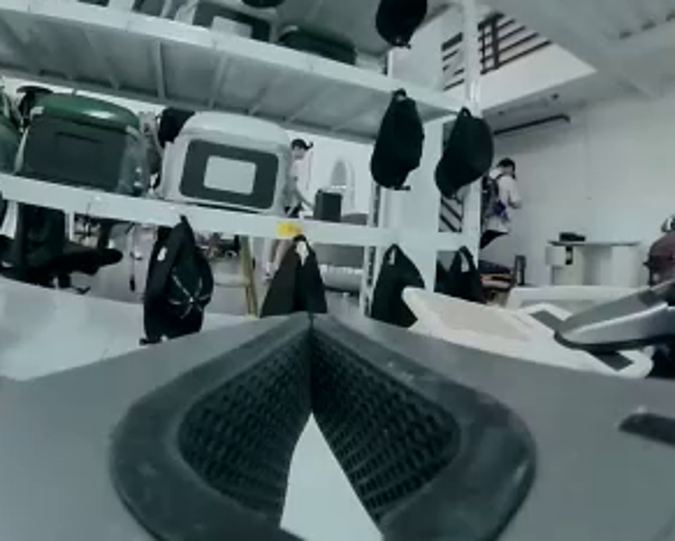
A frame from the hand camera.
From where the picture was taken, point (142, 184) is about 0.8 m away.
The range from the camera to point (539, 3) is 1.9 m.
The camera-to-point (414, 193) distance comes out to 1.5 m.
